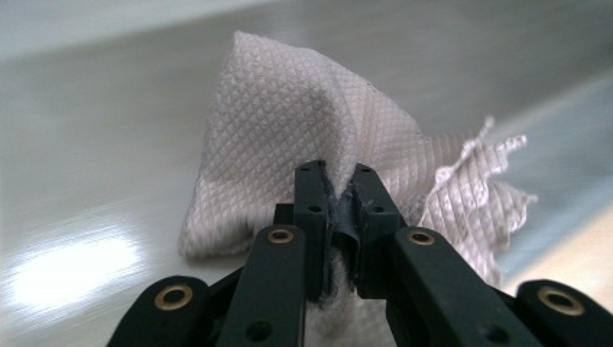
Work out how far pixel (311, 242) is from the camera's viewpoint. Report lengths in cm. 7.8 cm
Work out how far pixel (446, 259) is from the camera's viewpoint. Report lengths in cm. 6.4 cm
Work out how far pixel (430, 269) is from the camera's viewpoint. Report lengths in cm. 6.1 cm
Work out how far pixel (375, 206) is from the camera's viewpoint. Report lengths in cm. 7.9 cm
